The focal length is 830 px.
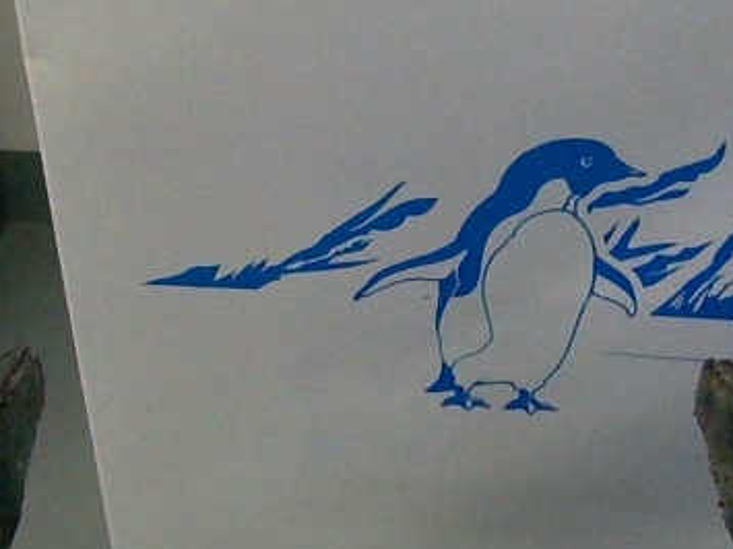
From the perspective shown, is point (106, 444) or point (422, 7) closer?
point (422, 7)

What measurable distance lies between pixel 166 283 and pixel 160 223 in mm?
29

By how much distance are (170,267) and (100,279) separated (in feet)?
0.104

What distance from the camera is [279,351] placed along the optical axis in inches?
13.66

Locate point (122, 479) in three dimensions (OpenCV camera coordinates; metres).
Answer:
(-0.119, 0.100, 0.401)

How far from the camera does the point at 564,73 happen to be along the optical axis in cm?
27.0

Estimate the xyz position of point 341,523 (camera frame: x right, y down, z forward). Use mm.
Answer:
(-13, 120, 410)

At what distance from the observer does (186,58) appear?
27.1 centimetres

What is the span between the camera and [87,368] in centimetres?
35.9

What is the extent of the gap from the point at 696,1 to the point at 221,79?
15.3 centimetres

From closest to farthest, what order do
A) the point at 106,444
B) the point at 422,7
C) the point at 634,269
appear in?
the point at 422,7 → the point at 634,269 → the point at 106,444

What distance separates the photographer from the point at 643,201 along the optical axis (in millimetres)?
299

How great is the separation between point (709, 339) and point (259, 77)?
0.202 meters

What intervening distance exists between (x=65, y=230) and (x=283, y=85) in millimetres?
110

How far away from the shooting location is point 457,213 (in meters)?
0.304

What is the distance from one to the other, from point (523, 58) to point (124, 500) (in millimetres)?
288

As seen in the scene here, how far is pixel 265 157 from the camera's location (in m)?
0.292

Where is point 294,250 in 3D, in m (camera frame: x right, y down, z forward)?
(-0.028, -0.009, 0.316)

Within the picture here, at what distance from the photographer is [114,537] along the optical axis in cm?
42.7

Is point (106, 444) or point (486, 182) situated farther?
point (106, 444)

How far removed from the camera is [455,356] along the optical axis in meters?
0.345

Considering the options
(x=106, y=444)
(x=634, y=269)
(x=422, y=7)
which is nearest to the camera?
(x=422, y=7)

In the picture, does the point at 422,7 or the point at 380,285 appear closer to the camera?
the point at 422,7
